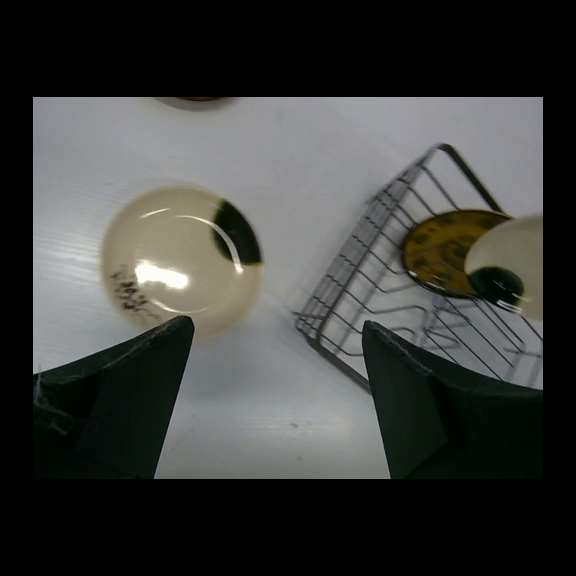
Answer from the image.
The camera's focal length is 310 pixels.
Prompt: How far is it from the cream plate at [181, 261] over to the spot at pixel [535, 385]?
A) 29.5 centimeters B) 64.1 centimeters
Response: B

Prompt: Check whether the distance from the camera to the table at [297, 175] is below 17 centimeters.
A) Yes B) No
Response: B

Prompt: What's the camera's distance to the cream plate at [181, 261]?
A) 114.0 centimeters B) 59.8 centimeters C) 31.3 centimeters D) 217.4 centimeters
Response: C

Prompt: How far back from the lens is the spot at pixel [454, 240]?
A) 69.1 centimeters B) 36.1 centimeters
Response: B

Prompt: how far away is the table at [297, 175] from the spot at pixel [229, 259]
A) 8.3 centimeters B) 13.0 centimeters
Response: B

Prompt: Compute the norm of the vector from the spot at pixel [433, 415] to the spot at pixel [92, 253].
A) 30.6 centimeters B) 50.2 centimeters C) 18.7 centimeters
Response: A

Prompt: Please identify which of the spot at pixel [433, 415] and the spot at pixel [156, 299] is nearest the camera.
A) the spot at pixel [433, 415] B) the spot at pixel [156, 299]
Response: A

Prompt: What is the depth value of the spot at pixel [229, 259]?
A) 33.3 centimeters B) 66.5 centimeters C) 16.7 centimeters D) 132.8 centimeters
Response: A

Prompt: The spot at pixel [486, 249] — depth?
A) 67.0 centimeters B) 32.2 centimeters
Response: B

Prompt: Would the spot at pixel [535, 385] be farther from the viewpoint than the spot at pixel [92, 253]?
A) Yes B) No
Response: A

